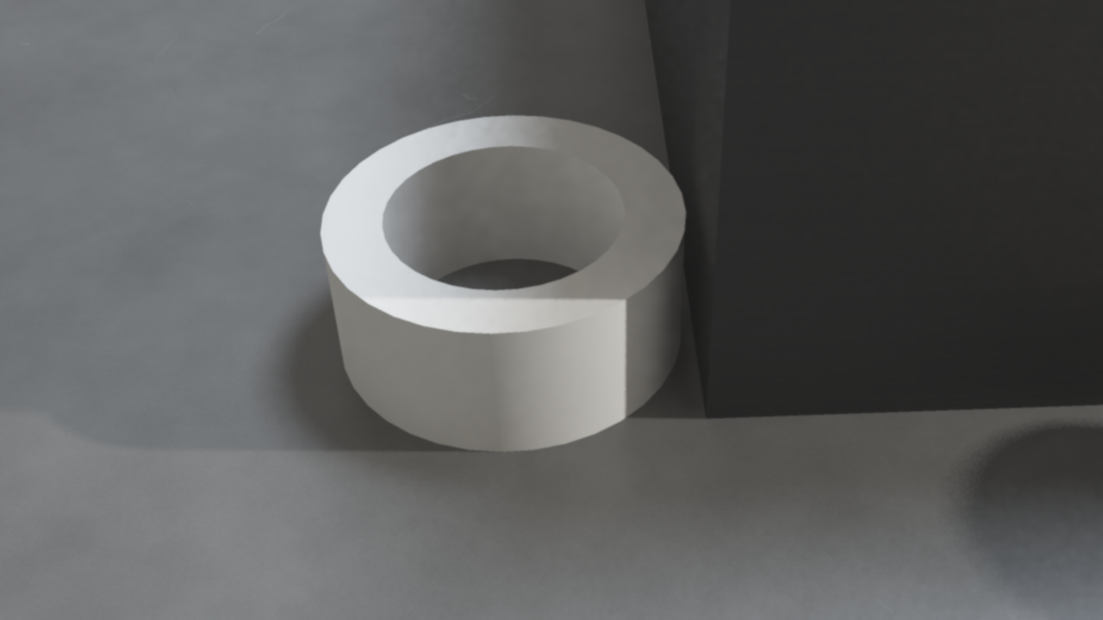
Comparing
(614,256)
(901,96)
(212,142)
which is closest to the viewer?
(901,96)

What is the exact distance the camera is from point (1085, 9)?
32.7cm

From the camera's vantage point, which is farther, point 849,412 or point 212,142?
point 212,142

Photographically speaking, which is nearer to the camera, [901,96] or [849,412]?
[901,96]

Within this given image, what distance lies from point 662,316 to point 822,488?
70mm

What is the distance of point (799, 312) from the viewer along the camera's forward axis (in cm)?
38.9

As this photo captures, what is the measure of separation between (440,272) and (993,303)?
0.187m

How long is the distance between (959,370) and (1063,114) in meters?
0.090

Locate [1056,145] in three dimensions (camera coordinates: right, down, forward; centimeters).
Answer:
(13.3, -4.3, 35.3)

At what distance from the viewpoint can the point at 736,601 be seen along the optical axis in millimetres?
363

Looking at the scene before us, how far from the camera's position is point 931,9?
12.86 inches

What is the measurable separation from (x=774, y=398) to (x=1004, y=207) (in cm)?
9.0

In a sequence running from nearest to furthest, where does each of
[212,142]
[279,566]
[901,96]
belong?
[901,96], [279,566], [212,142]

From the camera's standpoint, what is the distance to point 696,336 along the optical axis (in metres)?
0.436

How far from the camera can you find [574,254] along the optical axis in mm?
471

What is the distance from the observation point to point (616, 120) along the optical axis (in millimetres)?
549

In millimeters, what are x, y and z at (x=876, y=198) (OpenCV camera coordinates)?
(88, -30, 363)

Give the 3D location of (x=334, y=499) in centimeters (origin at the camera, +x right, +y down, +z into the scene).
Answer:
(-6.4, 5.6, 39.6)

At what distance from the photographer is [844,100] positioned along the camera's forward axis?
0.343 meters

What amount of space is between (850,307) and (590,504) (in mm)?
94

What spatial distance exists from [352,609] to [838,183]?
0.573ft

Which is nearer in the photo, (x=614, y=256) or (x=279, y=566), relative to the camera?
(x=279, y=566)

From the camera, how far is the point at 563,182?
45.3 centimetres
